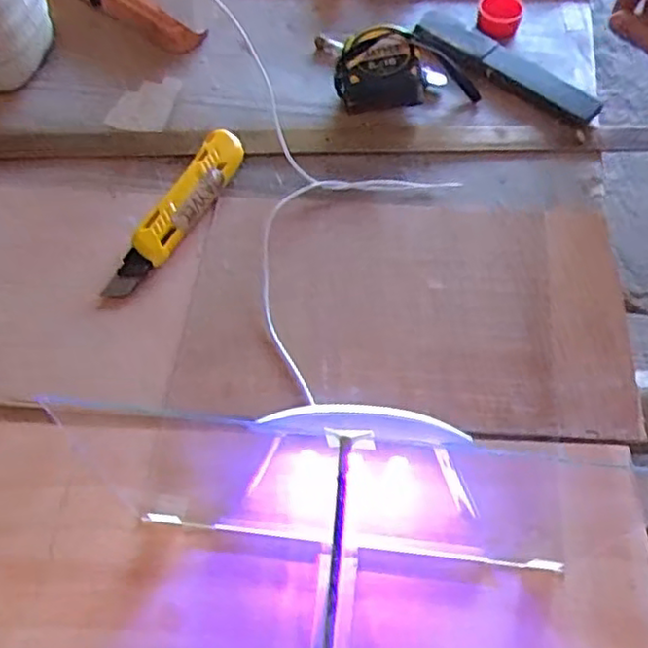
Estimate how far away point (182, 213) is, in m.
0.507
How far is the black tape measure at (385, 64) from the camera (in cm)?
57.7
